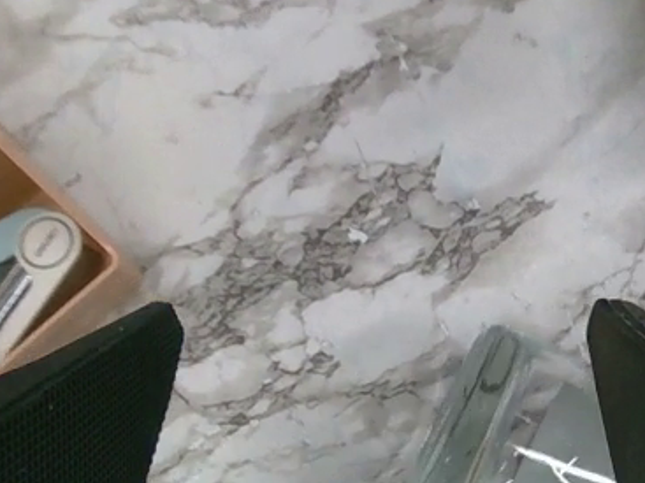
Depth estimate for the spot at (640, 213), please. Approximately 34.4 centimetres
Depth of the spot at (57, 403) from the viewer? Approximately 10.4 centimetres
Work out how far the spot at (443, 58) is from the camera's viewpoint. Approximately 36.1 centimetres
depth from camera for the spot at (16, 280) Approximately 31.4 centimetres
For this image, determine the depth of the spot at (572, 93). Approximately 35.7 centimetres
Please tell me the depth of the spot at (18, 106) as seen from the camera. Approximately 35.8 centimetres
